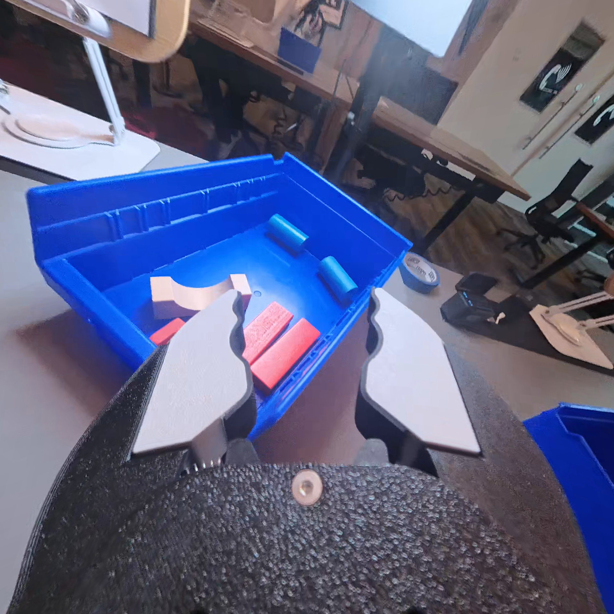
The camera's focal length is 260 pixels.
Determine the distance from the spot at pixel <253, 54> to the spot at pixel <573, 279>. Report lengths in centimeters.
~439.4 centimeters
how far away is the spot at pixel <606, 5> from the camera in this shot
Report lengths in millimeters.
Maybe 2963 millimeters.
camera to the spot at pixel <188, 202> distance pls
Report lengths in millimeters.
265 millimeters.
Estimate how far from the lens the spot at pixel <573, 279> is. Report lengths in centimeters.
The depth is 336.2 centimeters.
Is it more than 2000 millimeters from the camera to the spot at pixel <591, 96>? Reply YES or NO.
YES
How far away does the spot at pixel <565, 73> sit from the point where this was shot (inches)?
Roughly 133.6 inches from the viewpoint.
